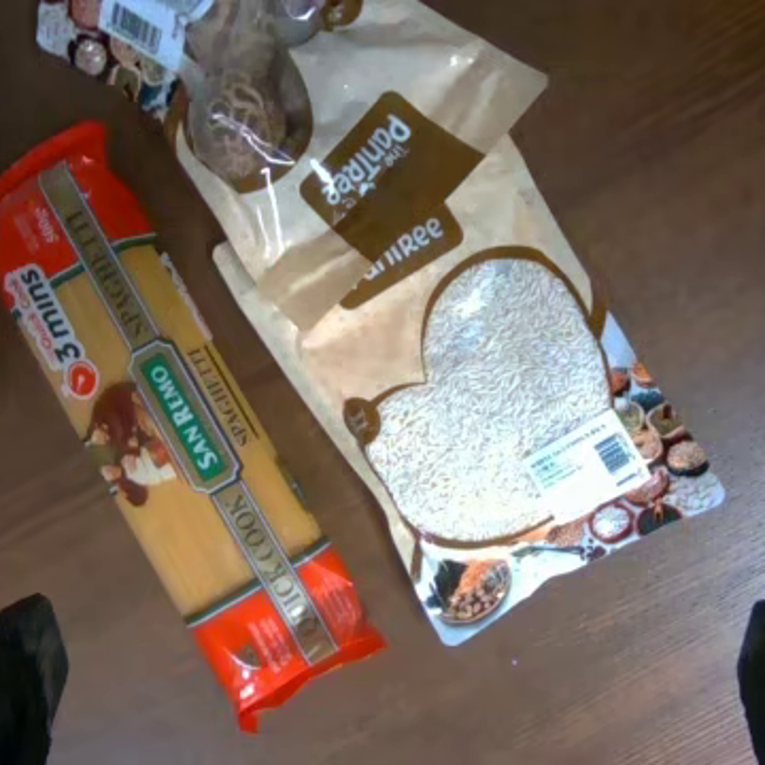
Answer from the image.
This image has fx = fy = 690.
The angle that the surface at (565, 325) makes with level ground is 12 deg.
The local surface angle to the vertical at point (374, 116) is 77 deg.
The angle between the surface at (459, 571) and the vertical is 80 deg.
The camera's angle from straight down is 9 deg.
